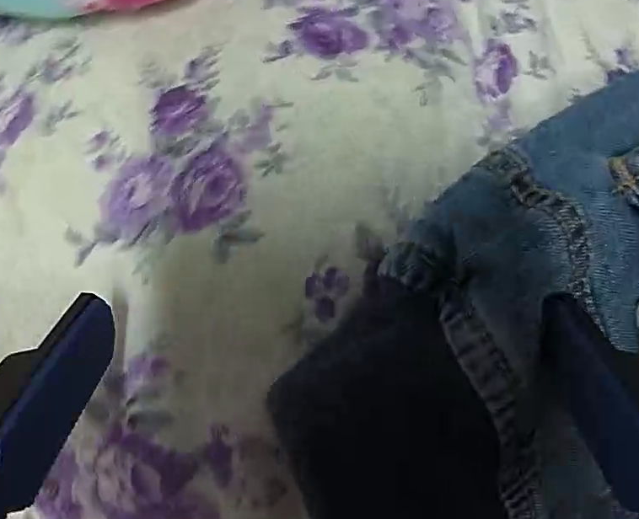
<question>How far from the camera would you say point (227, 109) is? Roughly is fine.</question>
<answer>13 cm.</answer>
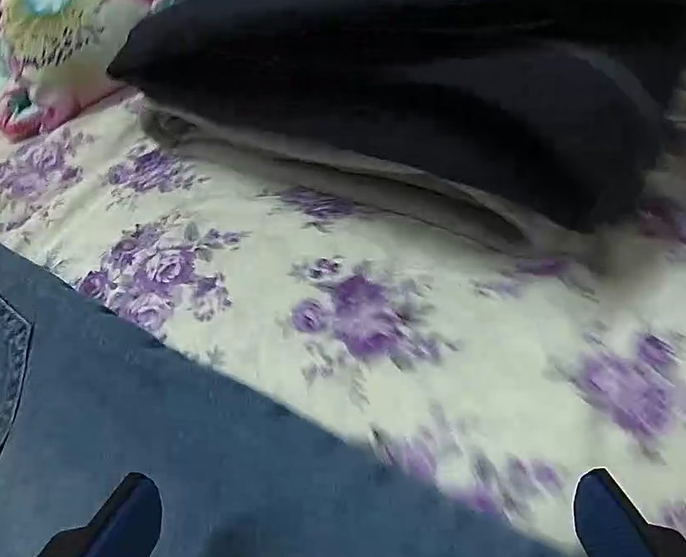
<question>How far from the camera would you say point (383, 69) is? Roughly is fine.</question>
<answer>15 cm.</answer>
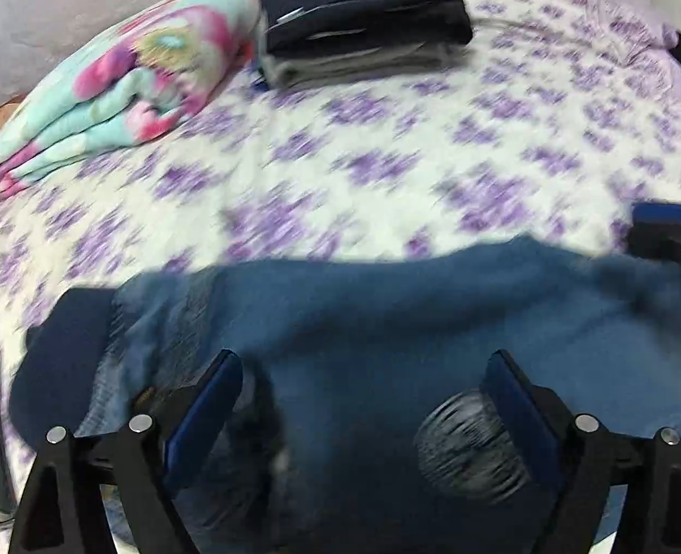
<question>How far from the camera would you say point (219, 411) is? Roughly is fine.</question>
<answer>9 cm.</answer>
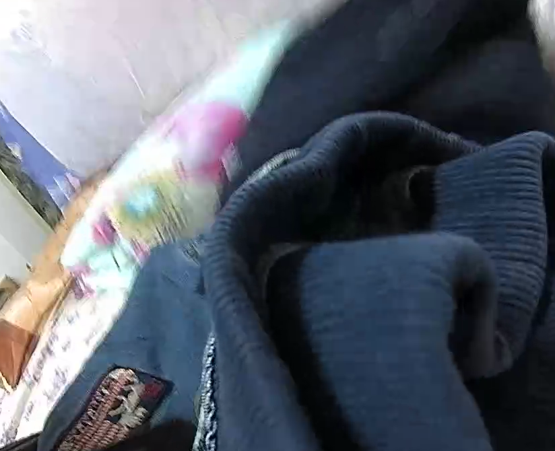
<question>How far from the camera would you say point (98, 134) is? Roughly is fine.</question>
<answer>98 cm.</answer>
